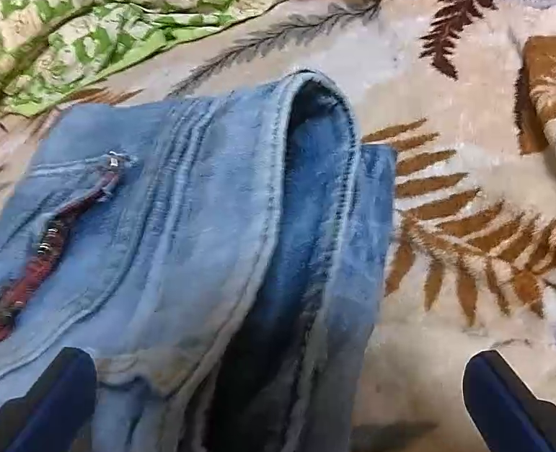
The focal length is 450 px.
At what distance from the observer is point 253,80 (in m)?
0.340

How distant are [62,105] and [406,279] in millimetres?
386

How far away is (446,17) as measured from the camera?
1.061 feet

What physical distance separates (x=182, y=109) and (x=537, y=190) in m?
0.185

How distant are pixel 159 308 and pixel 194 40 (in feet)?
1.177

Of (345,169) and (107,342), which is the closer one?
(107,342)

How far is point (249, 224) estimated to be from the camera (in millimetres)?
154

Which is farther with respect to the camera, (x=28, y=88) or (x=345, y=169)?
(x=28, y=88)

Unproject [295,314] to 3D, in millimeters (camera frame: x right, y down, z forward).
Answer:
(6, 32, 158)

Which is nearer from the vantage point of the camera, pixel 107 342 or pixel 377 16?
pixel 107 342

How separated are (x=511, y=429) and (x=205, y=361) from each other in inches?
3.48

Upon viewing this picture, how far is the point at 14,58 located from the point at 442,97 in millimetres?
451

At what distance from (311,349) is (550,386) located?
0.329ft

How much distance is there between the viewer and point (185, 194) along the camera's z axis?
17.5 cm

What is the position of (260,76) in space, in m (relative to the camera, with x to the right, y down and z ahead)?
(-0.014, -0.120, 0.342)

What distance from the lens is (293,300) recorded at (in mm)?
161

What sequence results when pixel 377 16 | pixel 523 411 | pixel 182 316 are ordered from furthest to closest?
1. pixel 377 16
2. pixel 182 316
3. pixel 523 411

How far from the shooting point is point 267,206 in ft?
0.506

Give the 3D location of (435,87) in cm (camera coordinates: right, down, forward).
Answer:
(10.6, -9.3, 27.5)

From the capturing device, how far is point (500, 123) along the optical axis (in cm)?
24.2

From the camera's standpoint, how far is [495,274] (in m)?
0.181

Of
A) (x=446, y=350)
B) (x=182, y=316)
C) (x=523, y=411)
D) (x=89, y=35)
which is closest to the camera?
(x=523, y=411)

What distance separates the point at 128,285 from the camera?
16.1 centimetres
